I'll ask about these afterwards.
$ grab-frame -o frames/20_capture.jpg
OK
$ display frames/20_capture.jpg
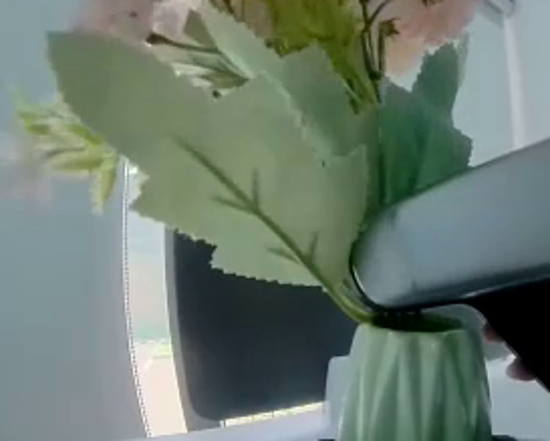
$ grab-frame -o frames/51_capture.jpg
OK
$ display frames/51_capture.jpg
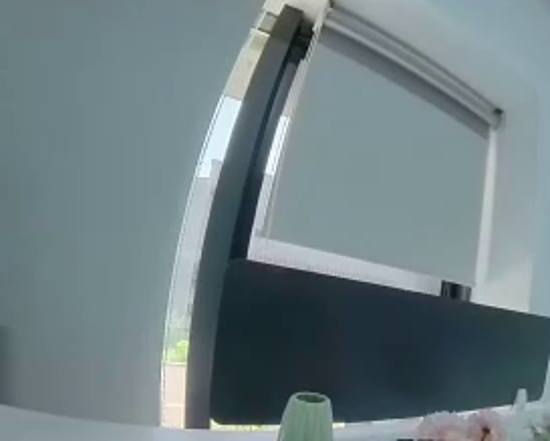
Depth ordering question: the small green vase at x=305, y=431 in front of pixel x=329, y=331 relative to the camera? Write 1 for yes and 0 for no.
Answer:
1
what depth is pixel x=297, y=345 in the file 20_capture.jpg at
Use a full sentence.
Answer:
Pixel x=297, y=345 in the file 20_capture.jpg lies at roughly 24.3 centimetres from the camera.
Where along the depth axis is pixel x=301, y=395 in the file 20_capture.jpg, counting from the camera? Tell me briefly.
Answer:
The depth of pixel x=301, y=395 in the file 20_capture.jpg is 23.8 centimetres.
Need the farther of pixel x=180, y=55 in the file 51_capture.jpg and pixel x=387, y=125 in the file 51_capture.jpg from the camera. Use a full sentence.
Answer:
Of pixel x=180, y=55 in the file 51_capture.jpg and pixel x=387, y=125 in the file 51_capture.jpg, the more remote from the camera is pixel x=387, y=125 in the file 51_capture.jpg.
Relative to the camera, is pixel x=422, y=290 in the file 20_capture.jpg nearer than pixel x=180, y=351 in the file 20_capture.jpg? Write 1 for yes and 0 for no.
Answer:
1
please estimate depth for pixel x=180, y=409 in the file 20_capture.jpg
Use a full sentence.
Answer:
Looking through the camera, pixel x=180, y=409 in the file 20_capture.jpg is about 48.5 centimetres away.
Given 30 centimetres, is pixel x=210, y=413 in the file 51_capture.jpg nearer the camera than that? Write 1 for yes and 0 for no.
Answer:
0
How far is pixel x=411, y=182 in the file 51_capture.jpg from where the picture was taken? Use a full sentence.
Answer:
The distance from the camera to pixel x=411, y=182 in the file 51_capture.jpg is 80.6 centimetres.
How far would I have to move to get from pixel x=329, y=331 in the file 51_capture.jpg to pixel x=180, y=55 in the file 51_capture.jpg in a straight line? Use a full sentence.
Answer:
Taking depth into account, pixel x=329, y=331 in the file 51_capture.jpg and pixel x=180, y=55 in the file 51_capture.jpg are 64.2 centimetres apart.
